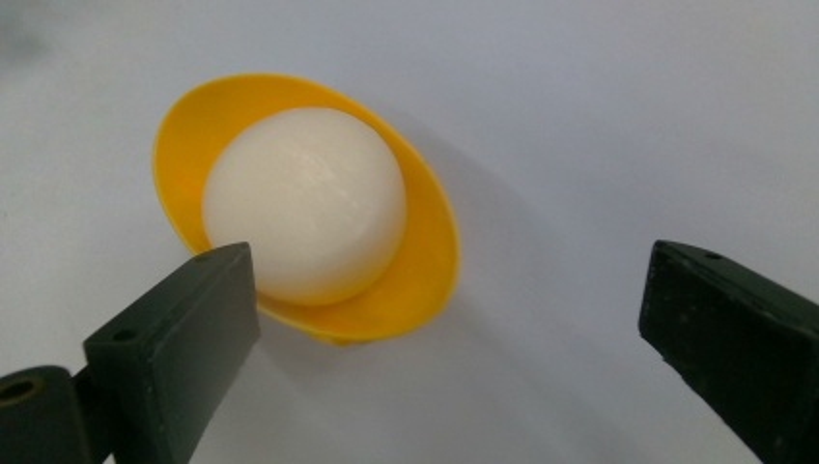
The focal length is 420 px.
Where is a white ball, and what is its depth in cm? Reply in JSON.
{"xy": [306, 198], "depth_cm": 13.1}
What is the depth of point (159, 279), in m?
0.191
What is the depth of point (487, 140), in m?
0.206
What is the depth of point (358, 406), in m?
0.163
